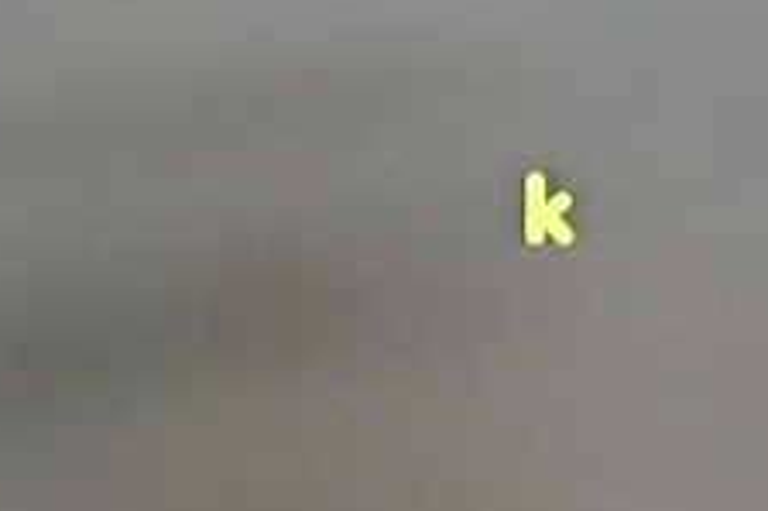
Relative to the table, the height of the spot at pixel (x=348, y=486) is 0.000 meters.
